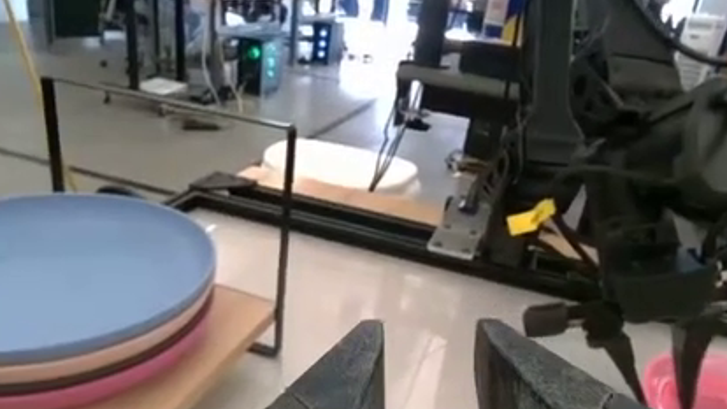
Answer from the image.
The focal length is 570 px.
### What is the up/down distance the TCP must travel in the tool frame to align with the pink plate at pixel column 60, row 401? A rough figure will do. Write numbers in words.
one hundred fifteen millimetres down

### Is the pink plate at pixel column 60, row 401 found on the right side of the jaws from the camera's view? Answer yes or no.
no

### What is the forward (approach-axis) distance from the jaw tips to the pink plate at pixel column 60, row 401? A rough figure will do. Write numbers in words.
one hundred forty-eight millimetres

